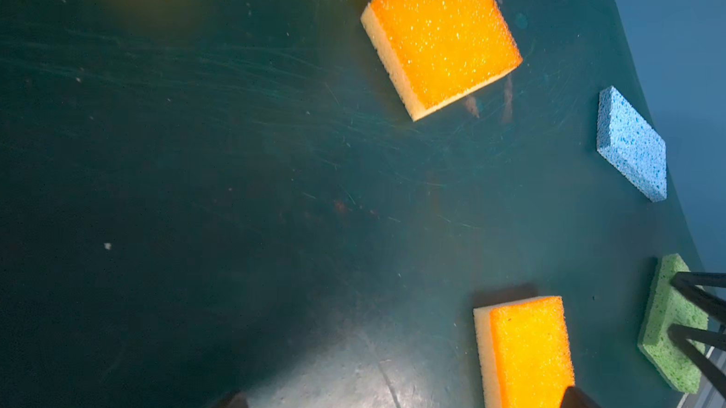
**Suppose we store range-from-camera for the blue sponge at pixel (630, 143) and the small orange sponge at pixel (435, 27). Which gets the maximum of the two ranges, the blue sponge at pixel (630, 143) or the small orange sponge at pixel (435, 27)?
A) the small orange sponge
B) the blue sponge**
B

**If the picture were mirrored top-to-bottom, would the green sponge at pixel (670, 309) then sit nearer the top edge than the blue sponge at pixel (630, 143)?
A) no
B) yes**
B

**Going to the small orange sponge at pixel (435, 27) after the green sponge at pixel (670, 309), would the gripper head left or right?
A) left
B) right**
A

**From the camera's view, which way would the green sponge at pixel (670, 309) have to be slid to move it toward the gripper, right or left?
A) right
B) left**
B

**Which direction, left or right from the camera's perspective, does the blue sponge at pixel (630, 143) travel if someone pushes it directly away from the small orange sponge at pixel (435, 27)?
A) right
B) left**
A

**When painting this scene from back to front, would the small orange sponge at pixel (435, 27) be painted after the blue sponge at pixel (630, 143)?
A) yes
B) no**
A

